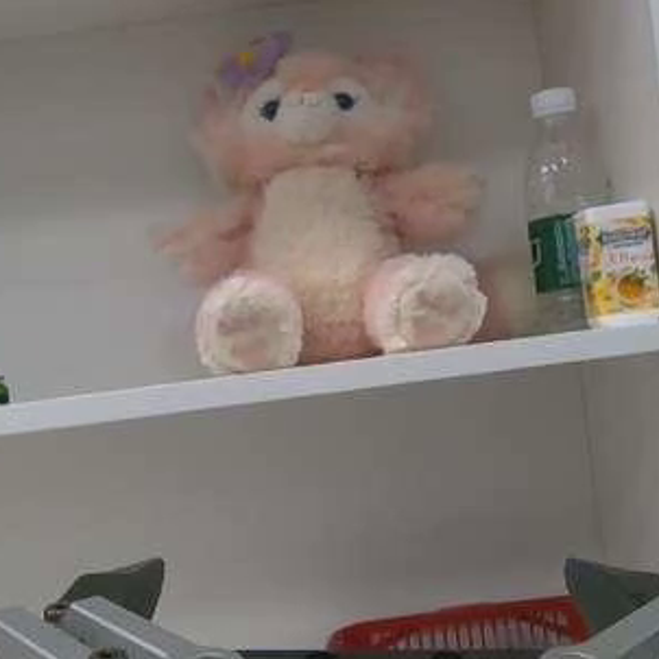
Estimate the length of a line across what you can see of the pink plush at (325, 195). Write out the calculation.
Physical size ≈ 19.8 cm
Opposite edges: (210, 210), (472, 176)
Size in the image = sqrt((472 - 210)^2 + (210 - 176)^2) = 264 px
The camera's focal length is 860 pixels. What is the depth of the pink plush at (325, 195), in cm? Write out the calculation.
Depth = focal length * physical size / size in the image = 860 * 19.8 / 264 = 64.5 cm
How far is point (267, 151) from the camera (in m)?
0.652
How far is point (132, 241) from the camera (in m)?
0.762
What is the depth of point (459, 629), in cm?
75.5
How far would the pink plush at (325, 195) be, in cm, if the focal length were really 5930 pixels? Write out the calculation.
Depth = focal length * physical size / size in the image = 5930 * 19.8 / 264 = 444.8 cm
